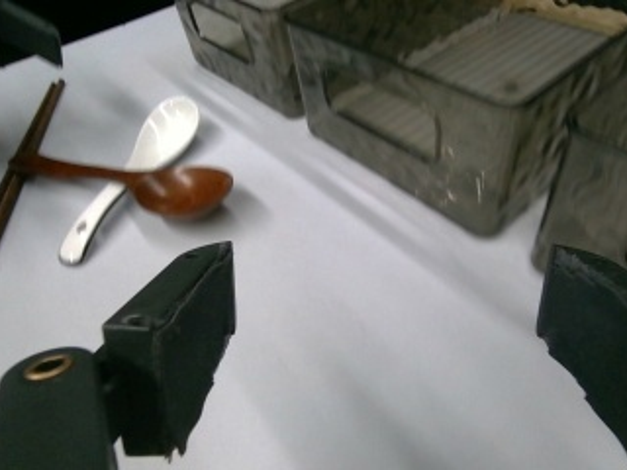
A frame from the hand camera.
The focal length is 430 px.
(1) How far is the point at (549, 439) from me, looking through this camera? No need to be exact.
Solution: 14 cm
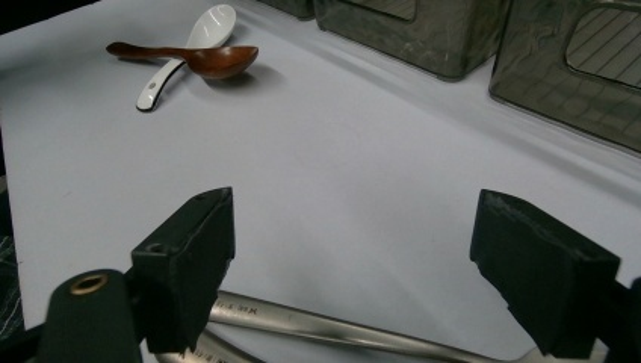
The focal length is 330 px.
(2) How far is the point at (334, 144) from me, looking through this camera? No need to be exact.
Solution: 19 cm
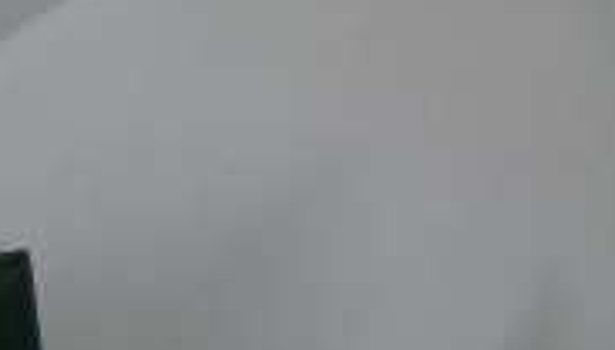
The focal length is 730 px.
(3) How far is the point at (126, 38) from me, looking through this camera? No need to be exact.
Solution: 19 cm
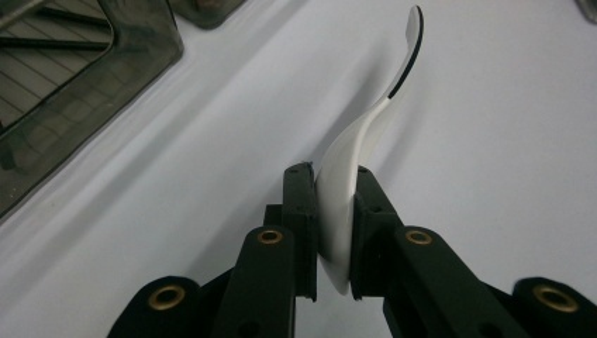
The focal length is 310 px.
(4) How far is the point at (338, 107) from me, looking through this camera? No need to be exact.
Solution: 16 cm
